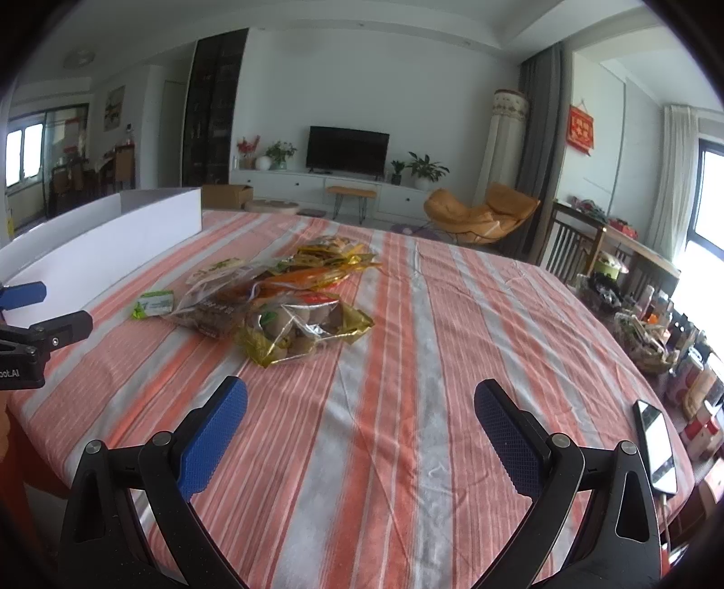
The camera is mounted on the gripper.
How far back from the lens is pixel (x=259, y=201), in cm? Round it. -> 286 cm
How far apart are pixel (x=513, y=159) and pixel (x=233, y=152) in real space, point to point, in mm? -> 3106 mm
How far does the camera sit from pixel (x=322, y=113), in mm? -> 2577 mm
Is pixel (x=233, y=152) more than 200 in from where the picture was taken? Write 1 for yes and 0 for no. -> 0
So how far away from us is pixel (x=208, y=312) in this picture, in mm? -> 275 mm
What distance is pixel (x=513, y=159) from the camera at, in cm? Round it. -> 223 cm
